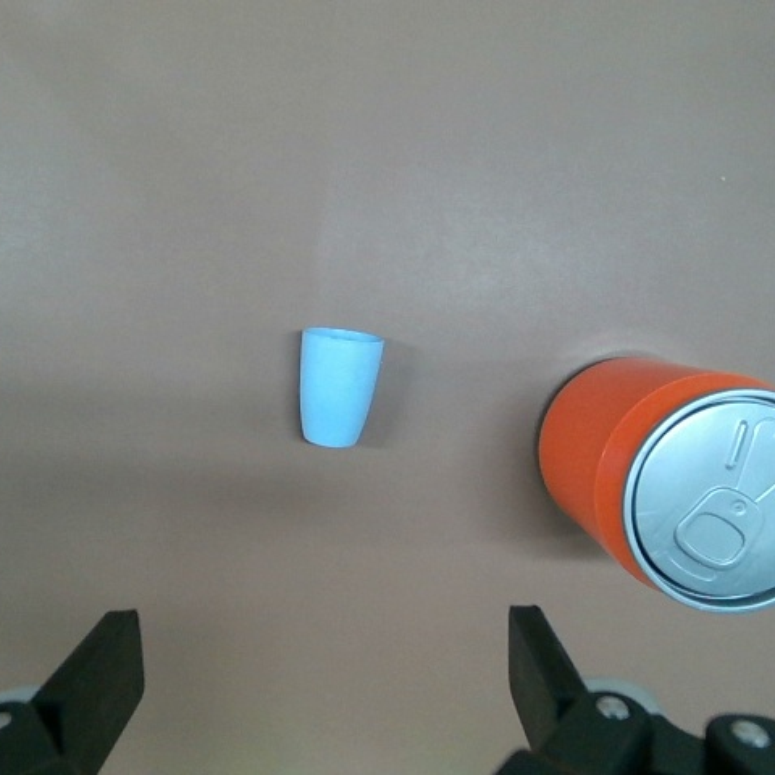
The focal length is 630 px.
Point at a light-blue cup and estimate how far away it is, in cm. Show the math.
Position in the image: (339, 367)
Edges: (300, 385), (373, 390)
Span in the image = sqrt((373 - 300)^2 + (390 - 385)^2) = 73 px
True span ≈ 6.9 cm
Depth = focal length * true span / span in the image = 630 * 6.9 / 73 = 59.5 cm
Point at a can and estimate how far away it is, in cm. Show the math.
Position in the image: (709, 480)
Edges: (640, 580), (748, 376)
Span in the image = sqrt((748 - 640)^2 + (580 - 376)^2) = 231 px
True span ≈ 16.8 cm
Depth = focal length * true span / span in the image = 630 * 16.8 / 231 = 45.8 cm
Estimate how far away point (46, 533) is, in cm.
66.3
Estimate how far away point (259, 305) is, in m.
0.631
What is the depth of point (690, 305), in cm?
62.3
